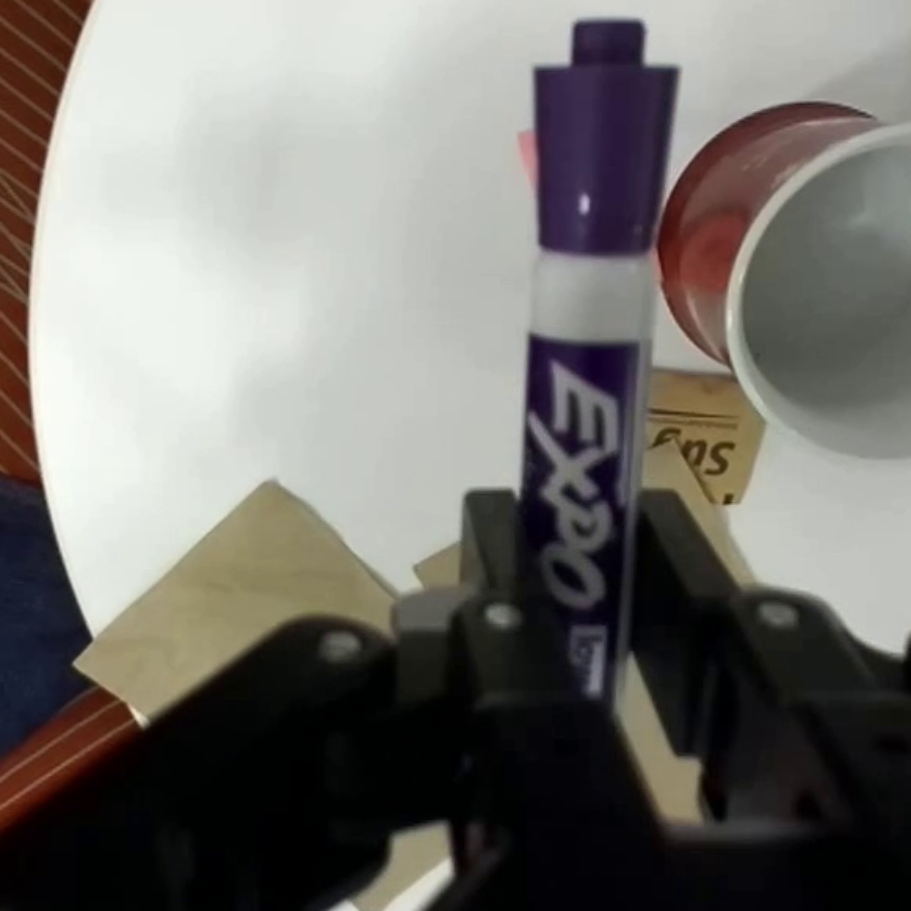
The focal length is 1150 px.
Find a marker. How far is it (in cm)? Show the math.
Position in the image: (596, 185)
Edge pixels: (527, 359), (648, 363)
Size in pixels = √((648 − 527)² + (363 − 359)²) = 121 px
Actual size ≈ 1.5 cm
Depth = focal length × actual size ÷ size in pixels = 1150 × 1.5 ÷ 121 = 14.3 cm
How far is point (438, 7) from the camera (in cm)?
36.0
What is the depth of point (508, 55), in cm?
36.6
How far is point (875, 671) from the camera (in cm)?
12.4
